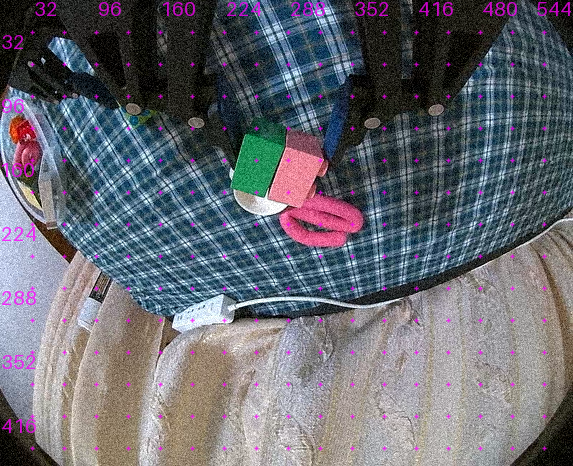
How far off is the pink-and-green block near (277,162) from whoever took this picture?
4 inches
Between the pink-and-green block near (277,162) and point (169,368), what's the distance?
14 inches
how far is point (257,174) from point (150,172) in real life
6 inches
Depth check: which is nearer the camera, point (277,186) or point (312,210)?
point (277,186)
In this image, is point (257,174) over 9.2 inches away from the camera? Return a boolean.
false
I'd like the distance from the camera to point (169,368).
10 inches
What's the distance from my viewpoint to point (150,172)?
8 inches
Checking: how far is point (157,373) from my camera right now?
11 inches
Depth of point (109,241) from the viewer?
11 inches
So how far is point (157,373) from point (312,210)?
15 inches
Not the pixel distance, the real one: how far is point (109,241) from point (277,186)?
13 inches
